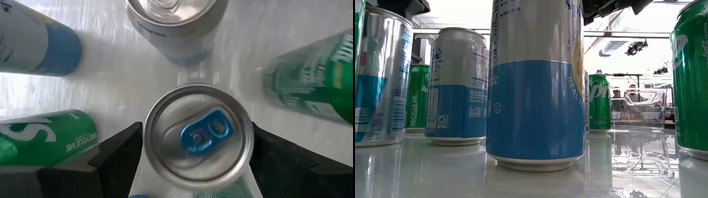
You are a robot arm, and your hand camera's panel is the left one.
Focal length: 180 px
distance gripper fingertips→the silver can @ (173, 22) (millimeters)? roughly 65 millimeters
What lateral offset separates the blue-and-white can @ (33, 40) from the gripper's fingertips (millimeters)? About 139 millimeters left, I think.
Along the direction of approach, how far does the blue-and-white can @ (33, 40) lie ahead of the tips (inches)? 2.7 inches along the approach axis.
